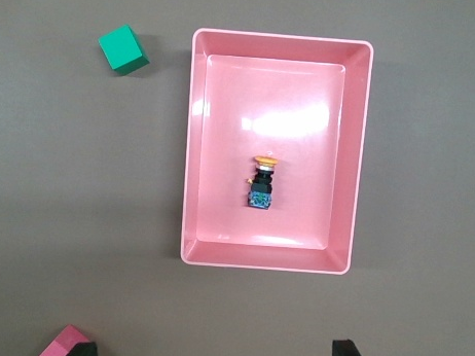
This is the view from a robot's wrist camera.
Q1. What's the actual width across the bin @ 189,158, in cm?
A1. 24.8 cm

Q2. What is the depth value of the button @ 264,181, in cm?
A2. 62.0 cm

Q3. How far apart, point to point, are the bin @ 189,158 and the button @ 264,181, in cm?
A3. 12.5 cm

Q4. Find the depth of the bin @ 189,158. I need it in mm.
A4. 567 mm

